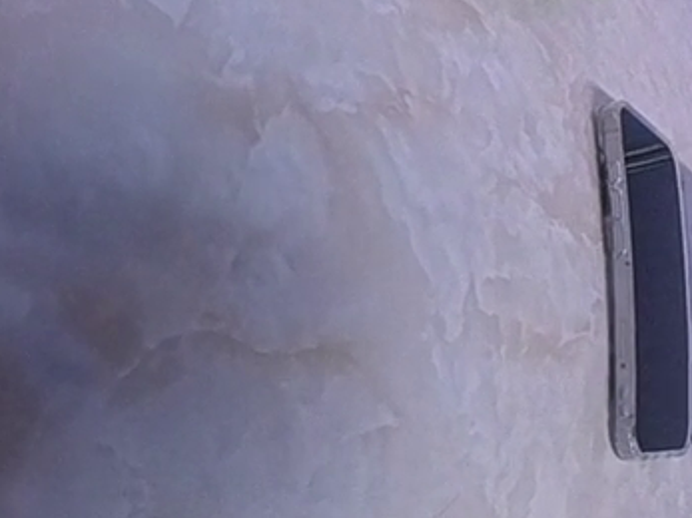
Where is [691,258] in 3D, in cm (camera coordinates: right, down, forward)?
(18.1, 0.0, 34.1)

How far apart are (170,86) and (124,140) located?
0.056ft

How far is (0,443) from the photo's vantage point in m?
0.10

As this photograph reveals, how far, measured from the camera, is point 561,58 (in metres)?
0.28

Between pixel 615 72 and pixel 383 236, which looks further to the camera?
pixel 615 72

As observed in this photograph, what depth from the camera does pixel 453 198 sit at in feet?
0.67

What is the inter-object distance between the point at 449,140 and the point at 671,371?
16.1cm

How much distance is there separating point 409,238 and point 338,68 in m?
0.05

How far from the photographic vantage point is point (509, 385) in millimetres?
210

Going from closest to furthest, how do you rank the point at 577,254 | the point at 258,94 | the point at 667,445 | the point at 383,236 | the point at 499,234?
1. the point at 258,94
2. the point at 383,236
3. the point at 499,234
4. the point at 577,254
5. the point at 667,445

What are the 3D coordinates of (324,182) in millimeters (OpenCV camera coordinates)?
(-5, -18, 167)

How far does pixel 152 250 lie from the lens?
0.432ft

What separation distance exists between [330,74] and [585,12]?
193 mm

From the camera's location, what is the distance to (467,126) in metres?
0.21

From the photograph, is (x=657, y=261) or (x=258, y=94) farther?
(x=657, y=261)

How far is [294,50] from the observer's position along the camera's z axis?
16.8 cm

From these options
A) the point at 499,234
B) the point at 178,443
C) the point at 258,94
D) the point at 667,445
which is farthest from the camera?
the point at 667,445

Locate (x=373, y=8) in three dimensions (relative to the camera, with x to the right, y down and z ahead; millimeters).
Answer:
(9, -71, 192)

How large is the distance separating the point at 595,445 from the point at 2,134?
0.22 meters

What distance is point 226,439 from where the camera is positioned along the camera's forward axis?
13.6 cm

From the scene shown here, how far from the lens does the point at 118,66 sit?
13.2cm

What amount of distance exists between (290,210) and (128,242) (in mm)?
42

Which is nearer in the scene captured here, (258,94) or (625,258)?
(258,94)
